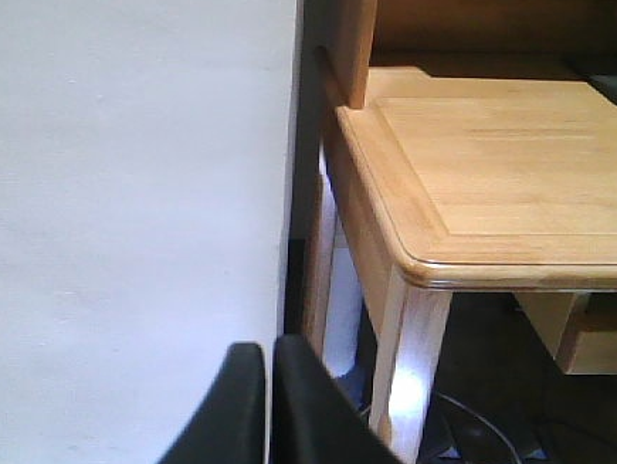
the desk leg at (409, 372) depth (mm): 594
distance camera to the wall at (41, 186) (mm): 752
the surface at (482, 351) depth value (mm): 1571
